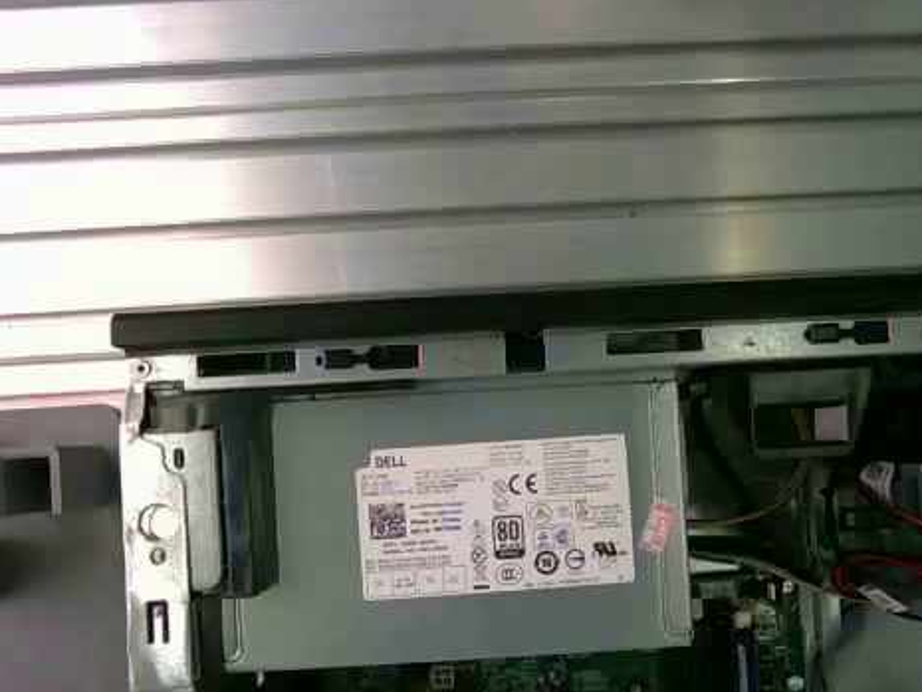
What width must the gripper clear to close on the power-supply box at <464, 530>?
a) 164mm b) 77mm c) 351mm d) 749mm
b
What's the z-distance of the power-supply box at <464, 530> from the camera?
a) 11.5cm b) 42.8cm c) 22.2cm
c
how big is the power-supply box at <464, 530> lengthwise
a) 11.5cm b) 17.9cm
a
